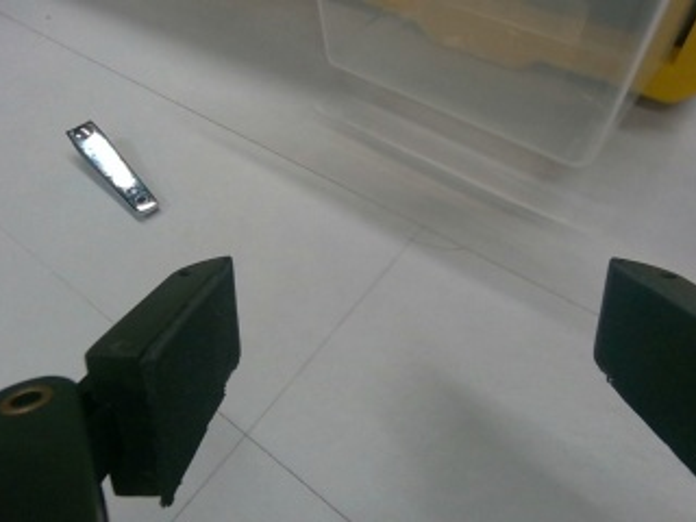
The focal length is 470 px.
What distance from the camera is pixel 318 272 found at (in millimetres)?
169

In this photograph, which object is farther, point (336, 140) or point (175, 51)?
point (175, 51)

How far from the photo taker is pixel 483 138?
201 millimetres

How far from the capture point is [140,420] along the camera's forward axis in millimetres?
65

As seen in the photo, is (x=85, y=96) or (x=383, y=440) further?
(x=85, y=96)

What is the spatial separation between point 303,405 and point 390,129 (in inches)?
4.97

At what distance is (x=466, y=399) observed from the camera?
0.138 meters

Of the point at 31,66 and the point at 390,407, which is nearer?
the point at 390,407

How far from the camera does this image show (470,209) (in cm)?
17.9

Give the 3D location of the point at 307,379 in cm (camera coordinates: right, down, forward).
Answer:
(-1.2, 3.6, 14.6)

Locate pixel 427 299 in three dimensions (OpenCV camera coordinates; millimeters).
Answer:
(27, 13, 159)

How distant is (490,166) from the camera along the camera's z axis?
19.1 centimetres

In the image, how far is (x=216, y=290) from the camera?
3.36 inches

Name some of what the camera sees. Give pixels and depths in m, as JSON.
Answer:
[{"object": "clipper", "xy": [112, 168], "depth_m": 0.196}]

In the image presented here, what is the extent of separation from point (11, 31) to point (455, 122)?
267mm

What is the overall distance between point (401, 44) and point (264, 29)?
0.127 meters

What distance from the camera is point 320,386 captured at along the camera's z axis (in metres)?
0.145

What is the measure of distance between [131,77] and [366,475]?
0.228m
